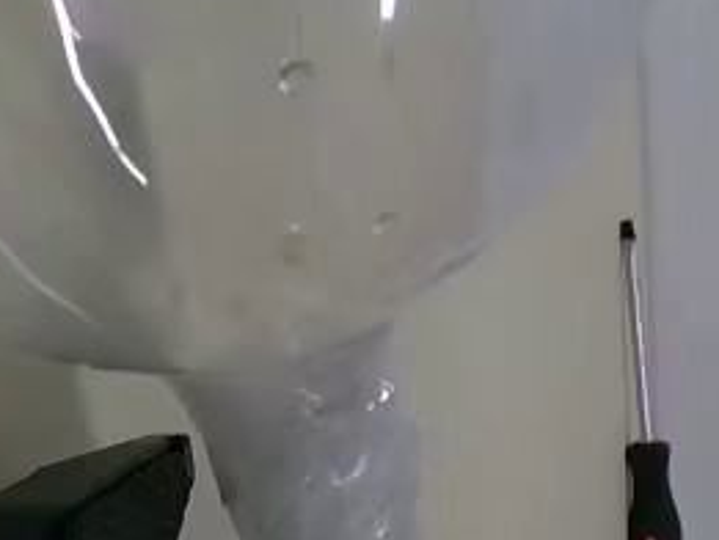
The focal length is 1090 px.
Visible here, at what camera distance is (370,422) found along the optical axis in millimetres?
107

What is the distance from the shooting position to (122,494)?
0.271 feet

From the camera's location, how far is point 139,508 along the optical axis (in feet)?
0.283

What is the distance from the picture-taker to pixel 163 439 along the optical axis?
9.4 centimetres

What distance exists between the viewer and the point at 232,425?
0.108 m
